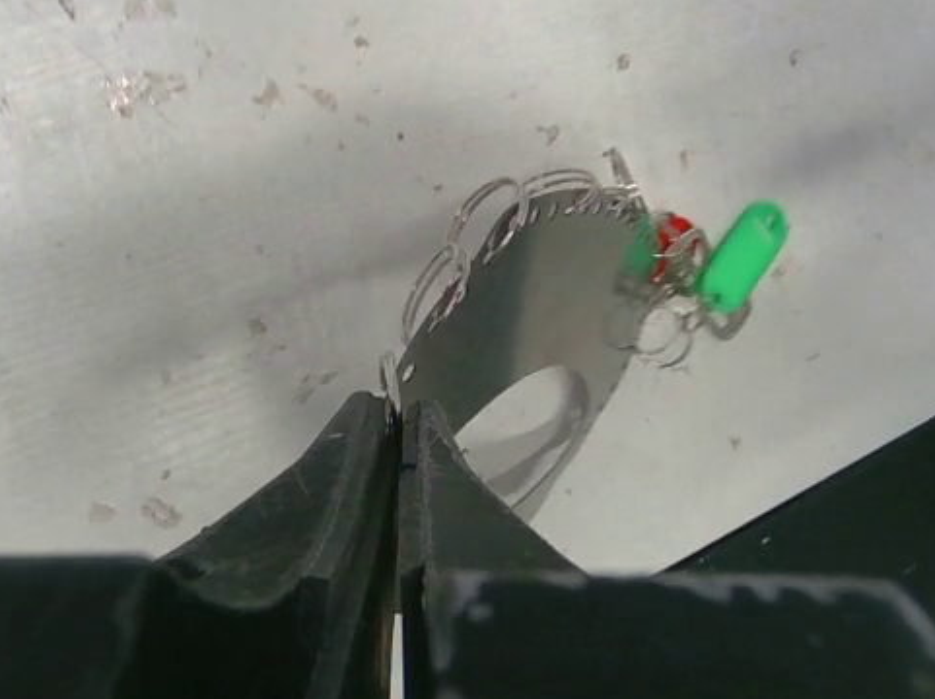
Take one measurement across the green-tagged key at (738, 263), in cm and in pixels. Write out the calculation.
Physical span ≈ 4.8 cm
Endpoints: (710, 305), (778, 206)
Span in pixels = sqrt((778 - 710)^2 + (305 - 206)^2) = 120 px
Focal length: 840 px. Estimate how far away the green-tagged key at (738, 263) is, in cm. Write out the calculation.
Depth = focal length * physical span / span in pixels = 840 * 4.8 / 120 = 33.6 cm
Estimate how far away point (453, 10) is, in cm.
26.3
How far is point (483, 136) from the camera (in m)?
0.27
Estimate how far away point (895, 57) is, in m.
0.34
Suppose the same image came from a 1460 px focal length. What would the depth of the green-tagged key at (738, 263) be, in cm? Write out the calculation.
Depth = focal length * physical span / span in pixels = 1460 * 4.8 / 120 = 58.4 cm
